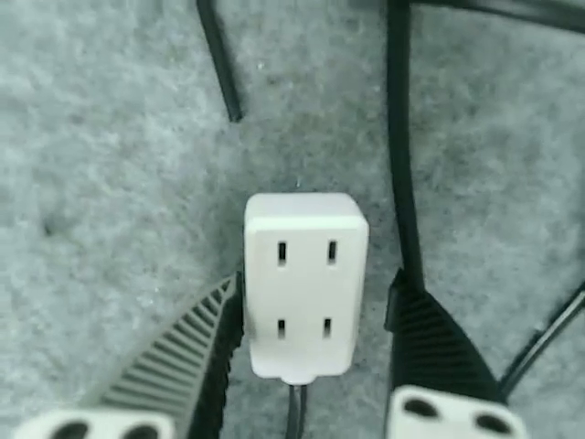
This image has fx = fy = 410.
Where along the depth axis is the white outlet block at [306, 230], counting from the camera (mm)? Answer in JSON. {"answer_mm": 97}
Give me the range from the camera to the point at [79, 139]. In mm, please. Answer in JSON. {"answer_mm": 107}
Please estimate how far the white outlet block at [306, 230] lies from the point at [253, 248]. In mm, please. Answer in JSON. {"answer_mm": 13}
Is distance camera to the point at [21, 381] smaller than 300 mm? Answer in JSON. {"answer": true}
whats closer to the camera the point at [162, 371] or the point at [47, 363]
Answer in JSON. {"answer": "point at [162, 371]"}
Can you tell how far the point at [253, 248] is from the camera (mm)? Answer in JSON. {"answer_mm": 97}
